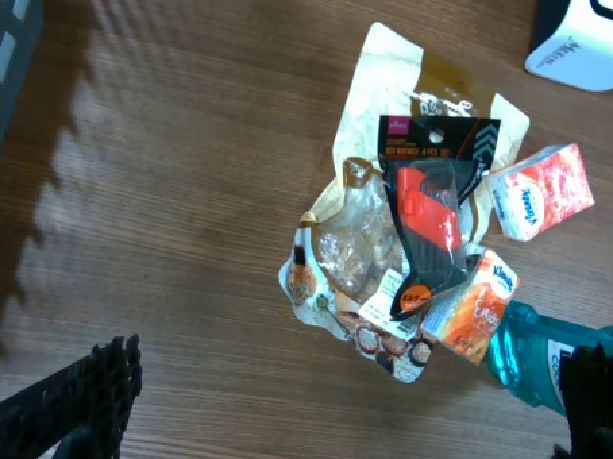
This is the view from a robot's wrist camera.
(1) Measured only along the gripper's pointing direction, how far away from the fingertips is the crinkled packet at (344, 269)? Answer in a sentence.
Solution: To be level with the crinkled packet at (344, 269), the gripper must still advance 17.6 cm.
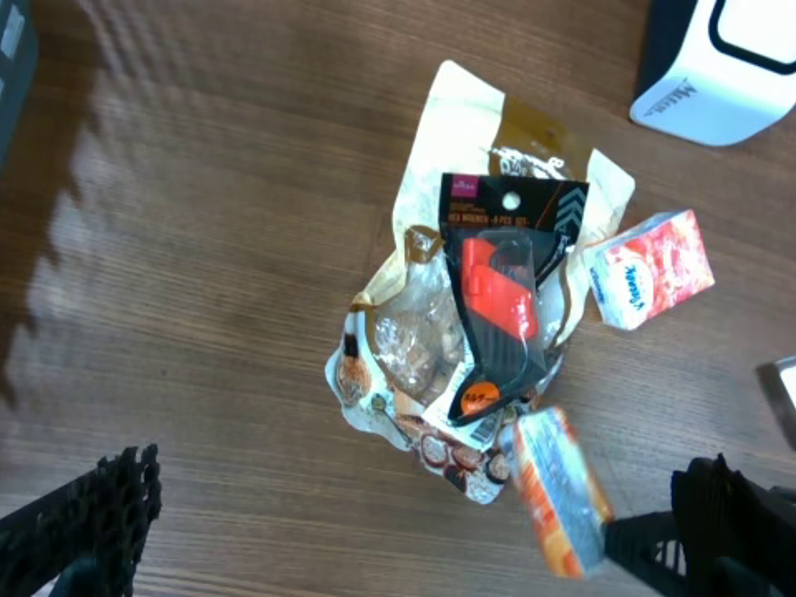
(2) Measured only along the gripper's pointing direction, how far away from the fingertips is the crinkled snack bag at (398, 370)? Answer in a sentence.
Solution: To be level with the crinkled snack bag at (398, 370), the gripper must still advance 17.3 cm.
